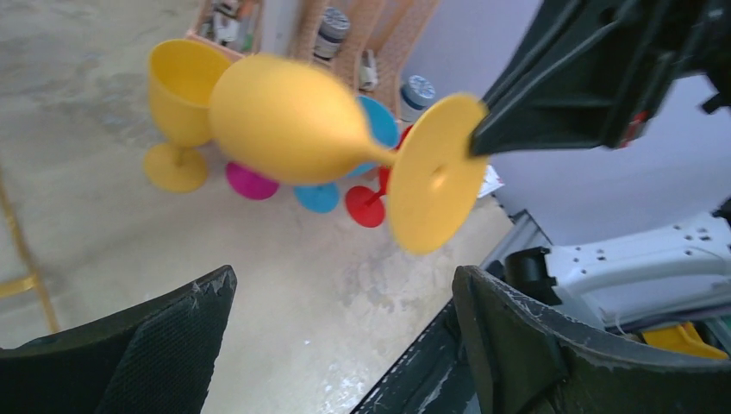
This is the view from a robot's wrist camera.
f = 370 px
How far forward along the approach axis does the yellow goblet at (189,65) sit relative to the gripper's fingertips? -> 28.3 cm.
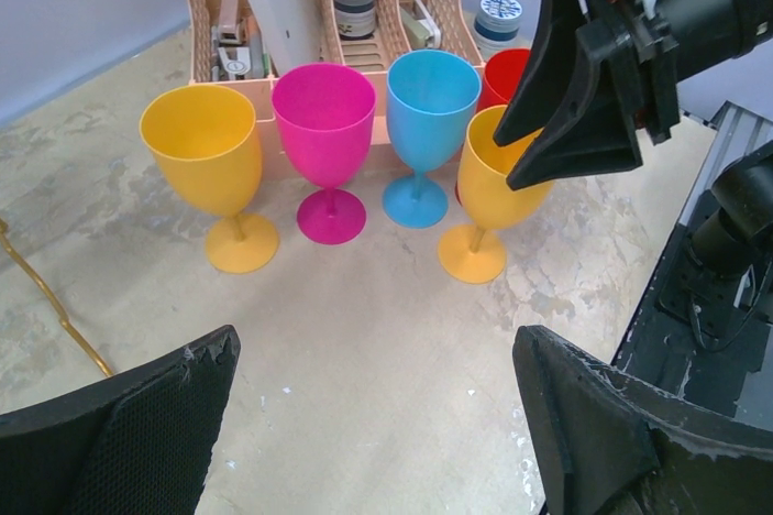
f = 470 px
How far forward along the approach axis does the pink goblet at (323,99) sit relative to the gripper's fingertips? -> 30.1 cm.
